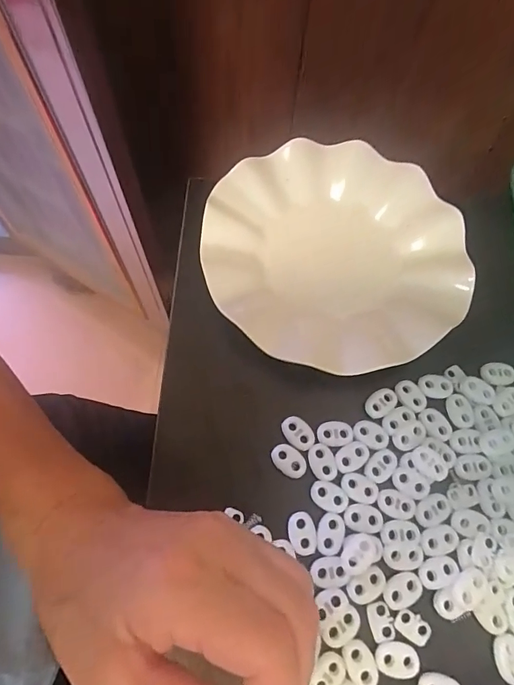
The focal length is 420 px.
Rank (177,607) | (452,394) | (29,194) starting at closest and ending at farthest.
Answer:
(177,607) < (452,394) < (29,194)

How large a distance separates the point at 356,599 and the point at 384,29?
419mm

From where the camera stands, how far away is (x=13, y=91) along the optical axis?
0.49 m

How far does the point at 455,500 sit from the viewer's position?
251mm

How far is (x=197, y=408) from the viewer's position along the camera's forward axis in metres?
0.27

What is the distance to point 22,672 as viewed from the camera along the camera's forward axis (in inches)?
10.94

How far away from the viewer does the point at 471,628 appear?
23.1 cm

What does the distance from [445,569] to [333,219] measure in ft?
0.81

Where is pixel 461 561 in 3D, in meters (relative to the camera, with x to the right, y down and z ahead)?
(0.116, 0.124, 0.239)

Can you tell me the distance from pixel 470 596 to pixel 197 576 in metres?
0.17

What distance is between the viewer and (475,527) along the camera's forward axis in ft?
0.80

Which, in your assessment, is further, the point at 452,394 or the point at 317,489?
the point at 452,394

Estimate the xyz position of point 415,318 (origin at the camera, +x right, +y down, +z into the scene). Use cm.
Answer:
(10.8, -1.6, 28.7)

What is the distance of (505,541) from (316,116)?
15.72 inches

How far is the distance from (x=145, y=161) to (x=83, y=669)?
32.37 inches

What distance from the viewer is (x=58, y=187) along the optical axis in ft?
2.19

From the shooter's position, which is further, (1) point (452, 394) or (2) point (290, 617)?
(1) point (452, 394)

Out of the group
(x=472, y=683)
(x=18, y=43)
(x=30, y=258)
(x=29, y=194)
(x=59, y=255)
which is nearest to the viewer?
(x=472, y=683)

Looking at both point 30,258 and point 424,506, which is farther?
point 30,258

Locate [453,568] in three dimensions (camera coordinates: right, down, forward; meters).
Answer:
(0.111, 0.127, 0.237)

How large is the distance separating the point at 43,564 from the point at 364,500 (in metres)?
0.17

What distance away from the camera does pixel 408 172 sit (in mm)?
327

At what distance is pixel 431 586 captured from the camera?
233mm
